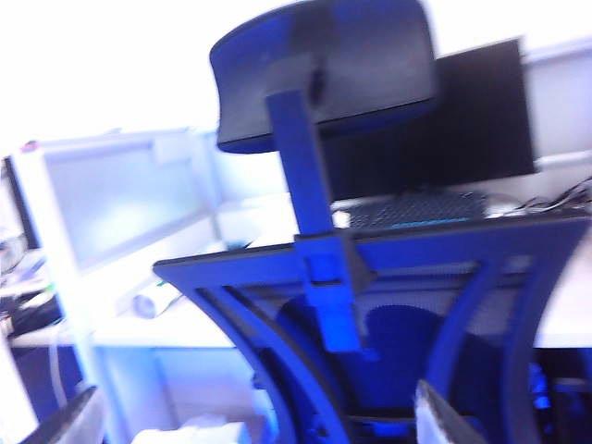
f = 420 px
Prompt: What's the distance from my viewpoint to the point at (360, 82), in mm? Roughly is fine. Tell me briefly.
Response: I'd say 380 mm.

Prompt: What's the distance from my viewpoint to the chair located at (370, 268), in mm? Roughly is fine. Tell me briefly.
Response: I'd say 382 mm.

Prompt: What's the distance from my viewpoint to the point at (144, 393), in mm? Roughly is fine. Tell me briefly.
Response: I'd say 1061 mm.

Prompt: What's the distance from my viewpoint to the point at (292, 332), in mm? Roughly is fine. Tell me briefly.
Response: I'd say 475 mm.

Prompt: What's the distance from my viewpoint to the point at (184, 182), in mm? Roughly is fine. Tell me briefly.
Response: I'd say 1351 mm.

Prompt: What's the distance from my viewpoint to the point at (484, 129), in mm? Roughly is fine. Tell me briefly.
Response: I'd say 1020 mm.

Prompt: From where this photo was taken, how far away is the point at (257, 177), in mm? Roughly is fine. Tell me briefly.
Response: 1465 mm from the camera.

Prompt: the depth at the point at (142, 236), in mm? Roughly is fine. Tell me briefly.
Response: Roughly 1146 mm from the viewpoint.

